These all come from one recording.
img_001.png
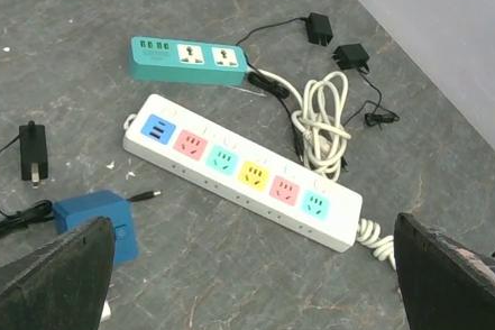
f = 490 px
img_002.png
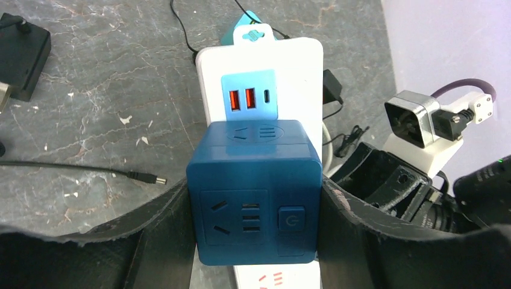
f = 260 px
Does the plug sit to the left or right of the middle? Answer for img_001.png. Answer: Left
